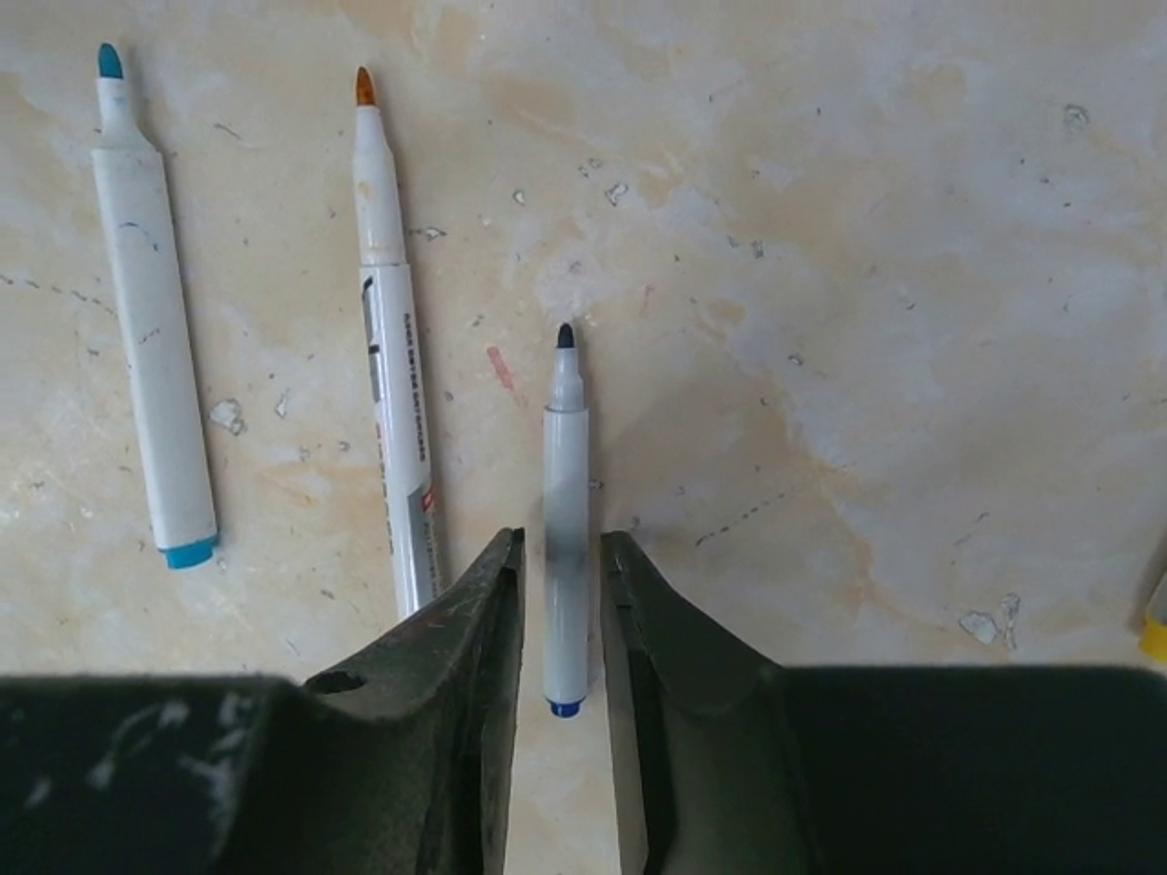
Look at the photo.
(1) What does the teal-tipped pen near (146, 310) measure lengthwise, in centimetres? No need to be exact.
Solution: about 11 centimetres
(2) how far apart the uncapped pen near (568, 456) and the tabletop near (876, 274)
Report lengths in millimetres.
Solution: about 68 millimetres
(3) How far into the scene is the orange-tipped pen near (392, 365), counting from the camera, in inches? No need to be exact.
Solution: about 6 inches
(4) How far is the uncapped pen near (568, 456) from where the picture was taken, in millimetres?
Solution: about 145 millimetres
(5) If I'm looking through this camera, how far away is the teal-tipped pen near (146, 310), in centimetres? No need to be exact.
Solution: about 15 centimetres
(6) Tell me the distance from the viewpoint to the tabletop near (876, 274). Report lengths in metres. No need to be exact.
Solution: about 0.13 metres
